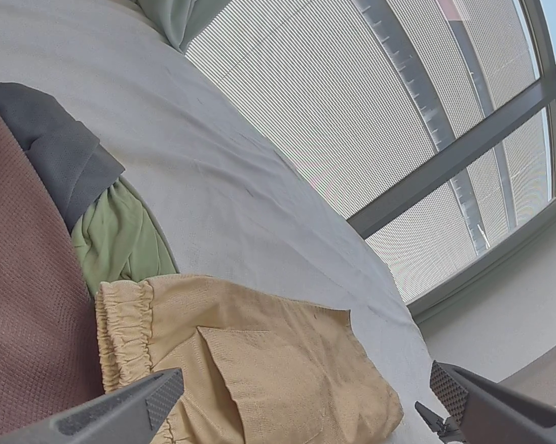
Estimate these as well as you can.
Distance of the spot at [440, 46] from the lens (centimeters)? 101 cm
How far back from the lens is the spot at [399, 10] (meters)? 0.90 m
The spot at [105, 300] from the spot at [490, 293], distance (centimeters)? 235 cm
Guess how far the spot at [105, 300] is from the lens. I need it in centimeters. 14 cm
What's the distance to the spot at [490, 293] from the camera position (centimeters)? 162 cm
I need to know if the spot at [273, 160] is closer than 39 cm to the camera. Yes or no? No
